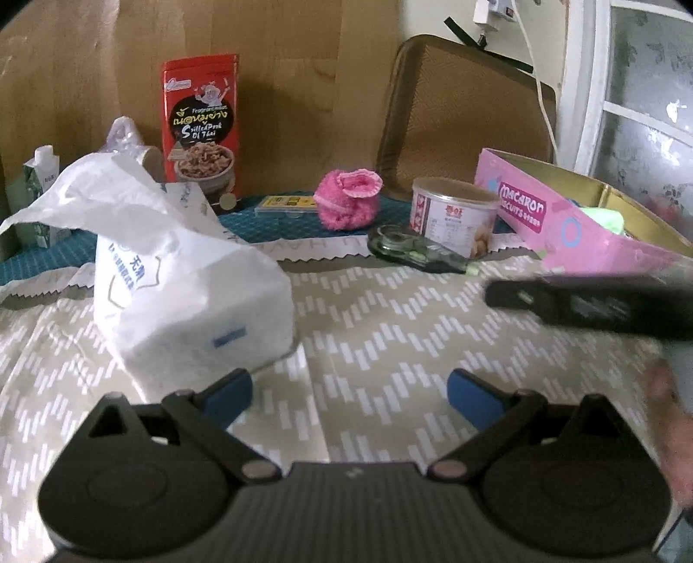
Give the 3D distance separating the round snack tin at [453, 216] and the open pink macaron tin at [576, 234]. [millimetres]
about 118 mm
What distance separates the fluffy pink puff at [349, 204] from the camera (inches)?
about 11.1 in
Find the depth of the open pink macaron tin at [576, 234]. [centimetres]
about 23.3 cm
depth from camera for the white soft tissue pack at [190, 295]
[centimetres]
about 11.7 cm
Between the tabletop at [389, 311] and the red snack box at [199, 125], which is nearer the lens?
the tabletop
